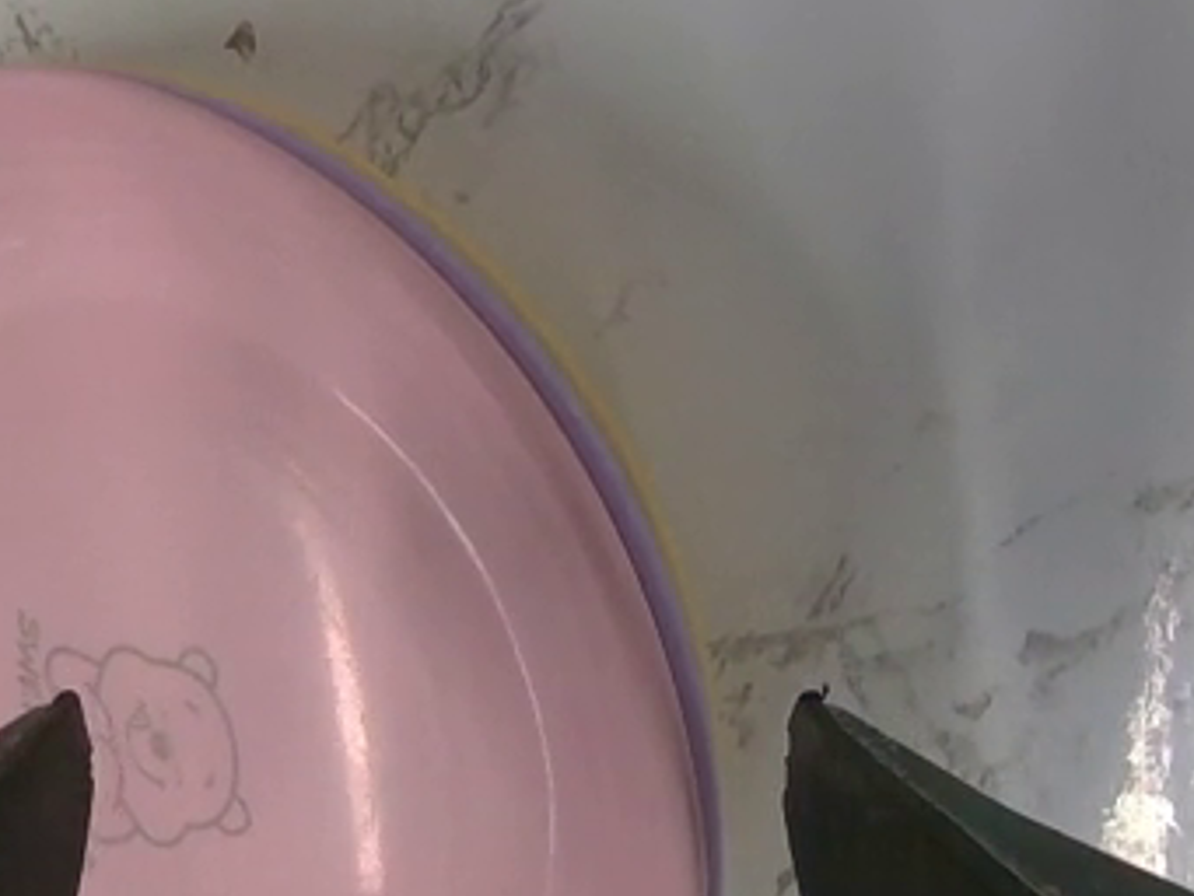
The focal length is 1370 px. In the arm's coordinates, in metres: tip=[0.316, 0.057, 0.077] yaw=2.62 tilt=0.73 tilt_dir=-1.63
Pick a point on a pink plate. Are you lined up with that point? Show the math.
Pink plate: pixel (43, 390)
Going straight down, the gripper lands at: (595, 596)
Gap right in the picture ≈ -0.086 m
Gap up in the picture ≈ 0.030 m
Picture right, in the arm's axes = (cos(yaw), sin(yaw)) = (cos(2.62), sin(2.62)) = (-0.867, 0.498)
Picture up, in the arm's axes = (-sin(yaw), cos(yaw)) = (-0.498, -0.867)
Move = gap right * picture right + gap up * picture up = -0.086 * (-0.867, 0.498) + 0.030 * (-0.498, -0.867) = (0.060, -0.069) m
Target = tip + move = (0.316, 0.057) + (0.060, -0.069) = (0.376, -0.012) m
Distance to move = sqrt(0.060^2 + (-0.069)^2) = 0.091 m
Lined up (within 0.02 m)? 0.091 >= 0.02, so no
